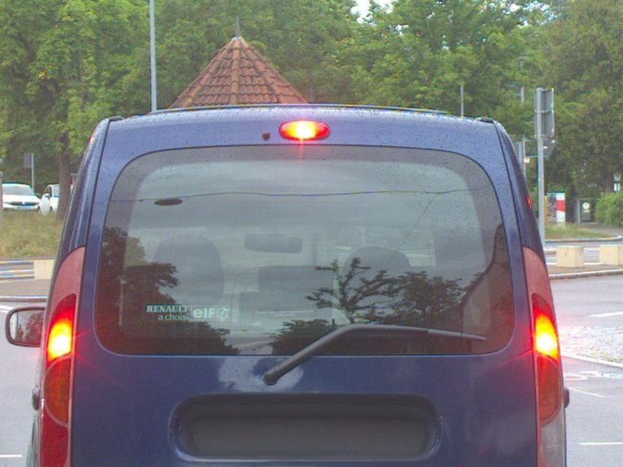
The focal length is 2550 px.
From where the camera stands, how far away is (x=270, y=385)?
23.1ft

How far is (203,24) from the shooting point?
78.8 meters

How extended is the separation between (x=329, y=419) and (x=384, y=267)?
454 millimetres

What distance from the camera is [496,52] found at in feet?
255

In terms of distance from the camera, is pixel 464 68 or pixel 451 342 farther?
pixel 464 68

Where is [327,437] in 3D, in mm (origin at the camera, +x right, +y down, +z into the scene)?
(45, 567, 7137)

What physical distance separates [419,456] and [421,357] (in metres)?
0.28

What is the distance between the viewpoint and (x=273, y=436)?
7.14 metres

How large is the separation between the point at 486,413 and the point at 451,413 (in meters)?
0.11

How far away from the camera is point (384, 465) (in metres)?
7.09

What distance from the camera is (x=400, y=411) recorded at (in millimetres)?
7110

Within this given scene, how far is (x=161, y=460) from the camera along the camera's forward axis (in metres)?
7.11

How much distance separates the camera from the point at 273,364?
23.3ft

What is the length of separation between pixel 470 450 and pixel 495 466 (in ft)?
0.27

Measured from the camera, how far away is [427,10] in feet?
256

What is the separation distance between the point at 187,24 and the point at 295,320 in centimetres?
7328

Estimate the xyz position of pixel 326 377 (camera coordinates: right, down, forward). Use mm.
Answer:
(41, 400, 7100)

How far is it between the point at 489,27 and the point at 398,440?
73.0m

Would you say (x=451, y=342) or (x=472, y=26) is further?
(x=472, y=26)

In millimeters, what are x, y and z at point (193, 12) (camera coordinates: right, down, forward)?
(-3676, -6850, 79826)

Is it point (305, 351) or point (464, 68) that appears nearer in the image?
point (305, 351)
